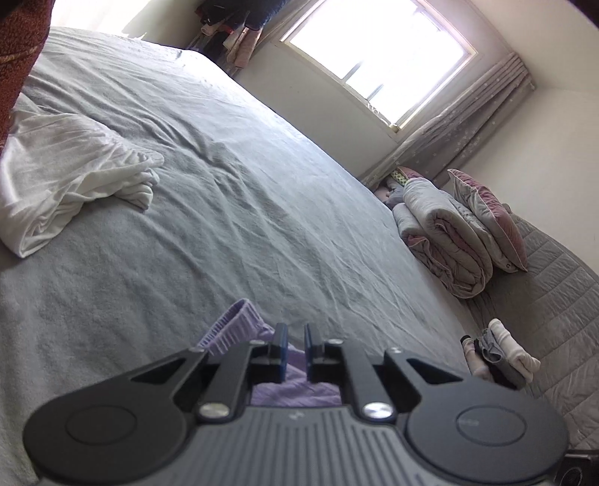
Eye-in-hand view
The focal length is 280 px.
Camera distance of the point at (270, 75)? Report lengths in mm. 2073 mm
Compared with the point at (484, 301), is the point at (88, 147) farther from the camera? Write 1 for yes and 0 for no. 0
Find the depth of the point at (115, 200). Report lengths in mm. 208 mm
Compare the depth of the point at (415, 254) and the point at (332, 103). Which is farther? the point at (332, 103)
